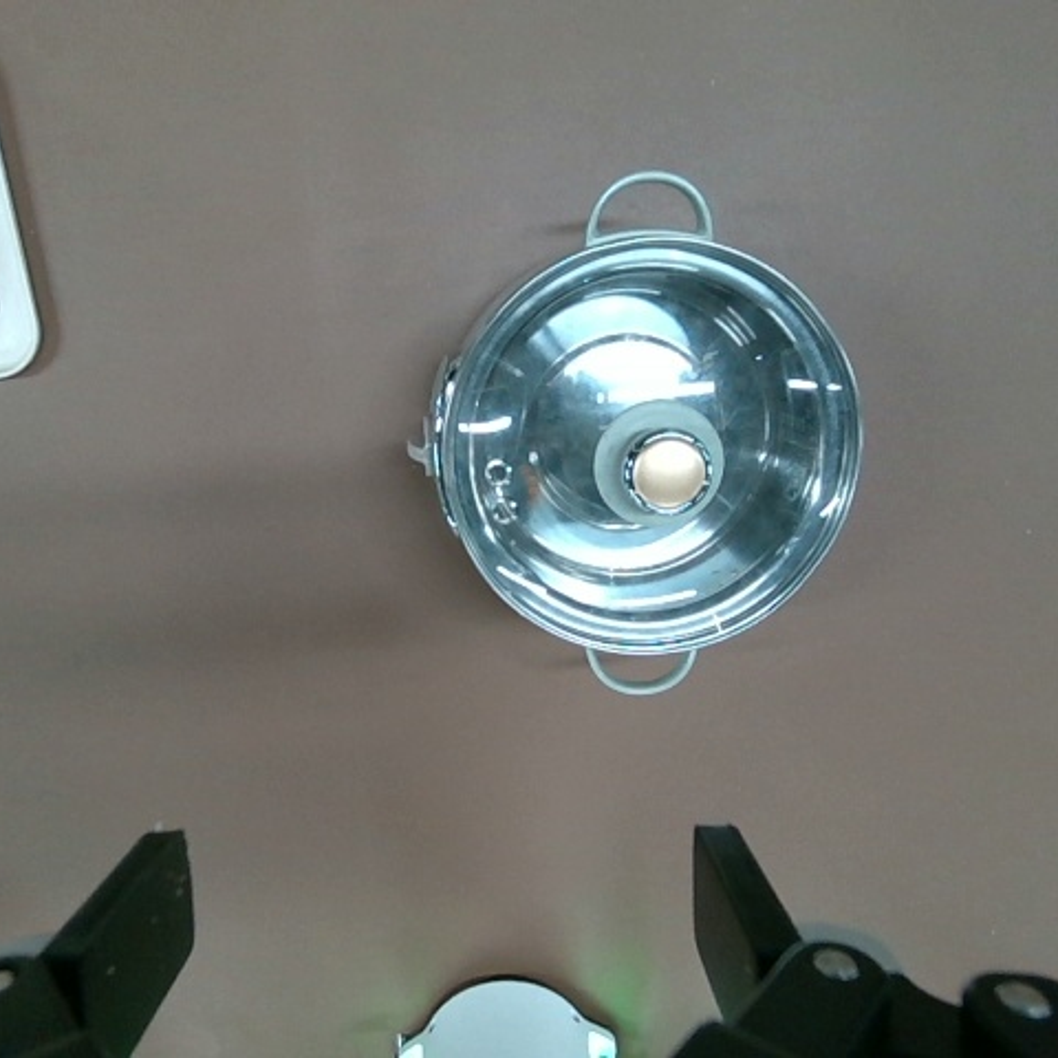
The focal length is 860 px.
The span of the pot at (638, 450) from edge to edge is 24.4 cm.
